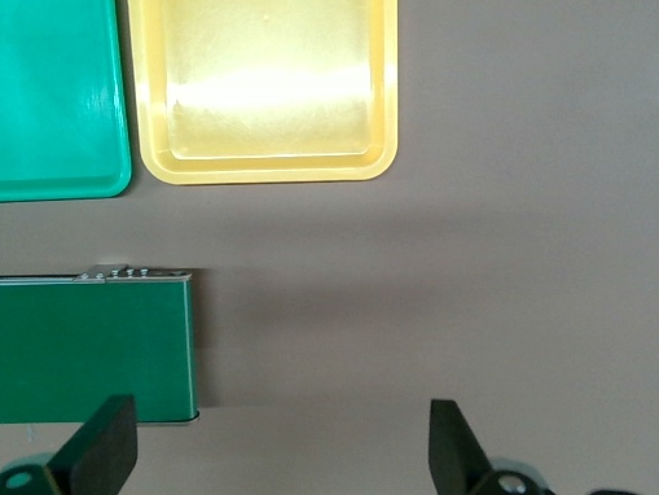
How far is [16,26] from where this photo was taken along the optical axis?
500mm

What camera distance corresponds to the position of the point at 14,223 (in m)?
0.540

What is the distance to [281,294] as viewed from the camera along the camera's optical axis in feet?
1.855

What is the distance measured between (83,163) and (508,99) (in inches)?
18.17

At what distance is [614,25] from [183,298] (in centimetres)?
53.0

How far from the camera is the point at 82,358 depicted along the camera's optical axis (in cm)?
50.4

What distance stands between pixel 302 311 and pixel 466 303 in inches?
7.37

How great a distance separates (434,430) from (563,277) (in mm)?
491

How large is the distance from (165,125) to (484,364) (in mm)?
449

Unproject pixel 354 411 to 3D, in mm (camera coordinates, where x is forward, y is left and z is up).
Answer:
(597, -29, -192)

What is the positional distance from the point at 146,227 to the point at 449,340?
1.197 ft

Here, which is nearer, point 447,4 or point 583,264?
point 447,4

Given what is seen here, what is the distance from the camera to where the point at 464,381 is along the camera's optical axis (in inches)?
23.39

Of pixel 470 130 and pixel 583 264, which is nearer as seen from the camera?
pixel 470 130

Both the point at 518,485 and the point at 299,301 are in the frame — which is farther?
the point at 299,301

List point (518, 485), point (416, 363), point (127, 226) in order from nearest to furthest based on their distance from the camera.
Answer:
point (518, 485) → point (127, 226) → point (416, 363)

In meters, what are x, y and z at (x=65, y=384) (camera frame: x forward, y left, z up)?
(0.508, 0.269, -0.139)

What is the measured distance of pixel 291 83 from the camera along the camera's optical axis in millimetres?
522

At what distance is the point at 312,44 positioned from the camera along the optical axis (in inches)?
20.22

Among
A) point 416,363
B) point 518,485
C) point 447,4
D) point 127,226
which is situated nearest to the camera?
point 518,485

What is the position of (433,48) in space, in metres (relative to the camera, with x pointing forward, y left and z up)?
(0.519, -0.109, 0.209)

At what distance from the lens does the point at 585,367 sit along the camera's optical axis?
59.6cm

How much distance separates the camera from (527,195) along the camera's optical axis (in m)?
0.553
